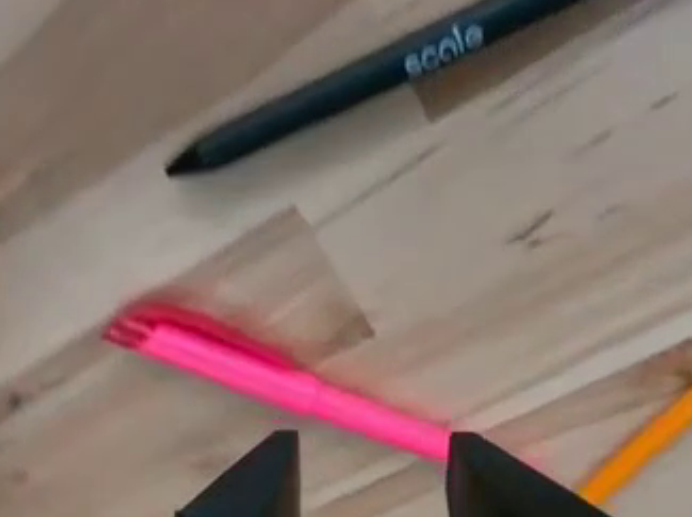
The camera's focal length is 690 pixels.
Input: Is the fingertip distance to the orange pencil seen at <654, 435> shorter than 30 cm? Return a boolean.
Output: true
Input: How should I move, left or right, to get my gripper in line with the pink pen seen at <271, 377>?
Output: left
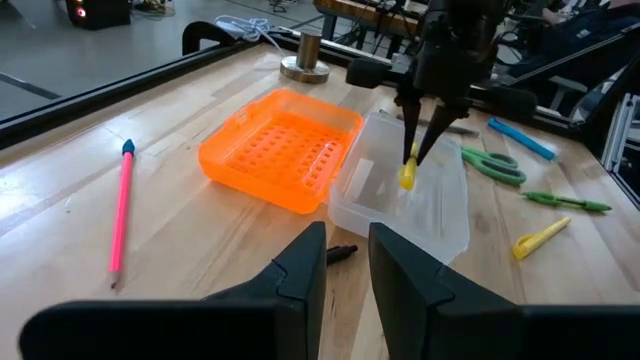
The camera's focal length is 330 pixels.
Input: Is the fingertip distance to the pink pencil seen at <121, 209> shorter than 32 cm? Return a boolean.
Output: true
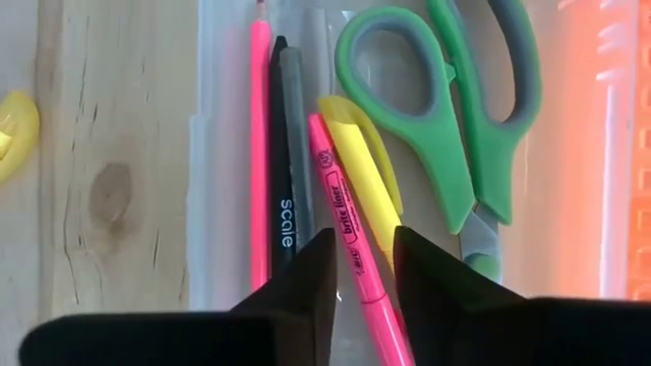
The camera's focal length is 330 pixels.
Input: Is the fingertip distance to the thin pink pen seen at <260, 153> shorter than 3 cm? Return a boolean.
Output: false
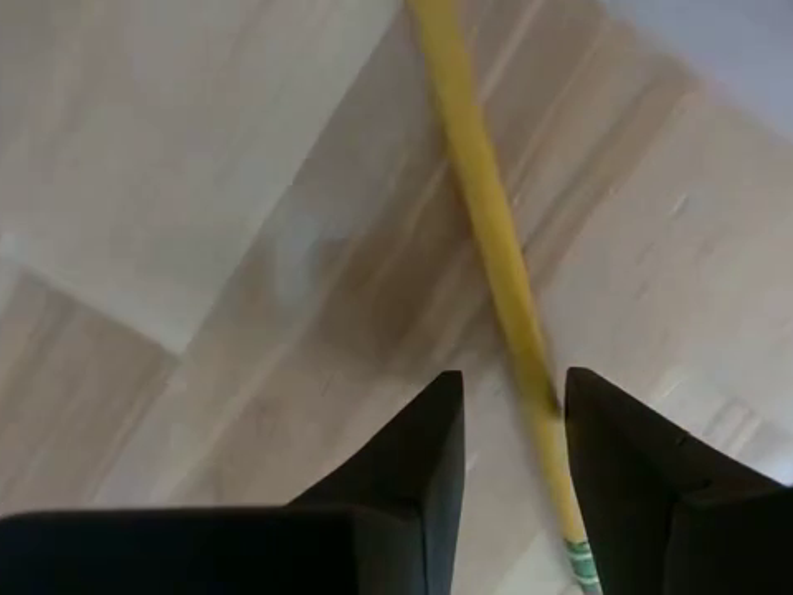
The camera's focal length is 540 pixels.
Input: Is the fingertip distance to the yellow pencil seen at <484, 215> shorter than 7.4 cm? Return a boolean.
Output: true
